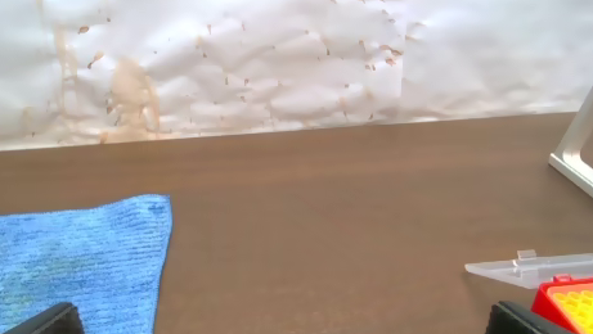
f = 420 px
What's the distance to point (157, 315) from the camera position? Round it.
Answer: 31 cm.
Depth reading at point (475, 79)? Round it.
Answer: 65 cm.
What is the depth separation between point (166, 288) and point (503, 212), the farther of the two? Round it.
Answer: 10 cm.
